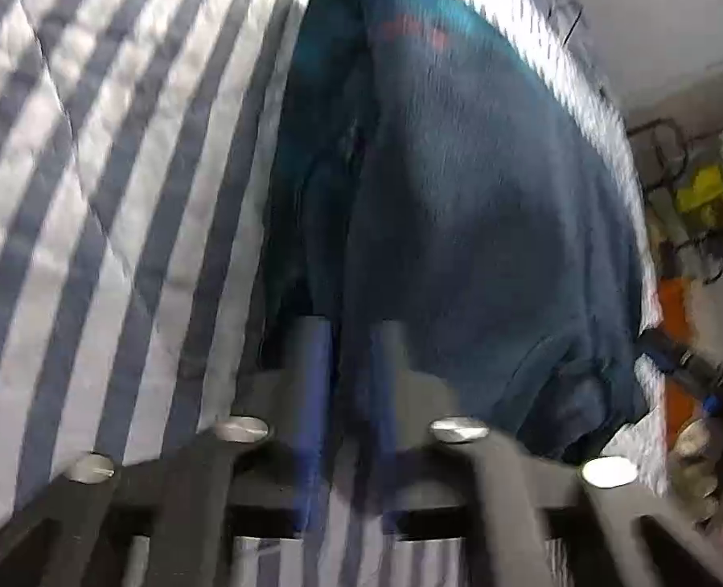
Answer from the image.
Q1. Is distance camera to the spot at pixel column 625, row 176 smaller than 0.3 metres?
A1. no

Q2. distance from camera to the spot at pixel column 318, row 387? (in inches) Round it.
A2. 4 inches

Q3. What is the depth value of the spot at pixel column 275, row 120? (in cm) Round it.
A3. 21 centimetres

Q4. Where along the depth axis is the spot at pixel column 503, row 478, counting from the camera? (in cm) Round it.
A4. 7 centimetres

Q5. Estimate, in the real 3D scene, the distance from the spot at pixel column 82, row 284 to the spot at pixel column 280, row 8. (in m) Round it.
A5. 0.18 metres

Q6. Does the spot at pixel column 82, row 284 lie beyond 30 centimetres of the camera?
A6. no

